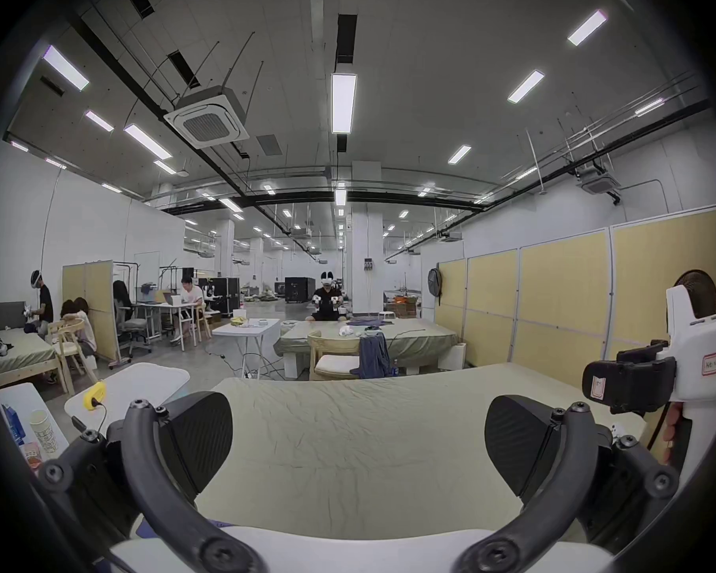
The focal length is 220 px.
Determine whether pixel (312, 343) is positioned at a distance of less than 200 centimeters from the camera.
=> Yes.
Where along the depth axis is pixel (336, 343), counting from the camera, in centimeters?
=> 142.7 centimeters.
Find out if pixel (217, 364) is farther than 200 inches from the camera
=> No.
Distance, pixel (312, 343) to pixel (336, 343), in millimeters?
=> 209 millimeters.
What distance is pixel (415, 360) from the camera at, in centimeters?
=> 236.6 centimeters.
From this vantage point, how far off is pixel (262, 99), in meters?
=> 3.699 meters.
